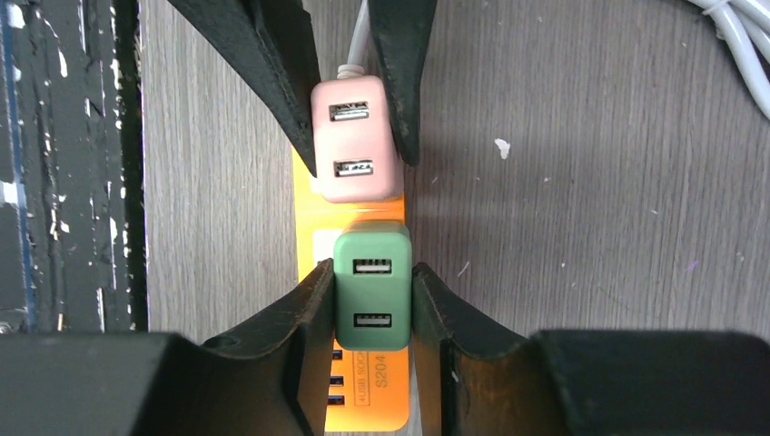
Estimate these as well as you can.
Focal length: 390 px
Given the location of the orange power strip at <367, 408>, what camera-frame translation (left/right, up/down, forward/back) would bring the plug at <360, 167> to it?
Right: 1 mm / down: 102 mm / forward: 52 mm
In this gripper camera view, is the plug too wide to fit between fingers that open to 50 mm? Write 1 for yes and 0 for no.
0
